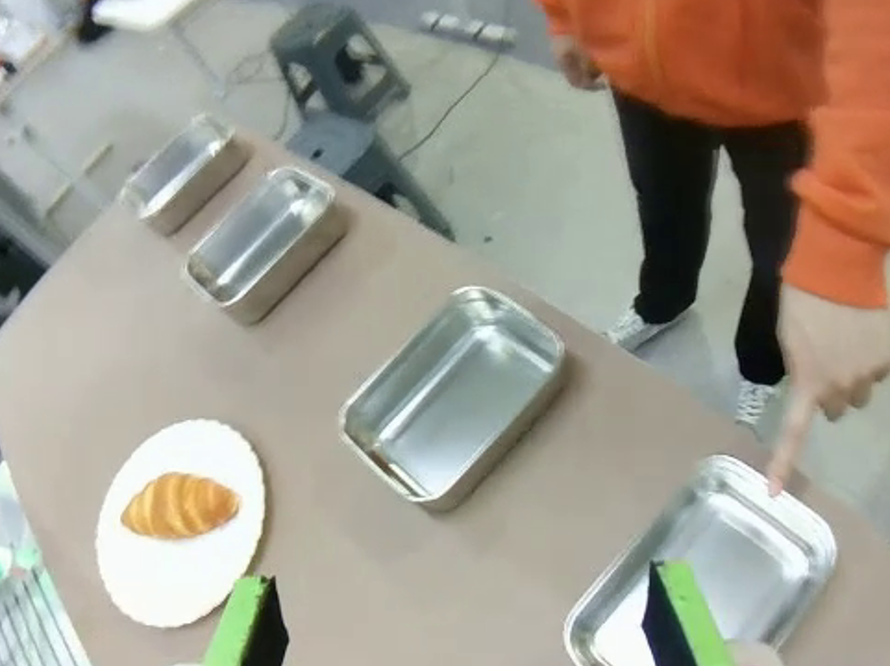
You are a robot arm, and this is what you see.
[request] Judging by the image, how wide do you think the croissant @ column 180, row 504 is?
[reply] 65 mm.
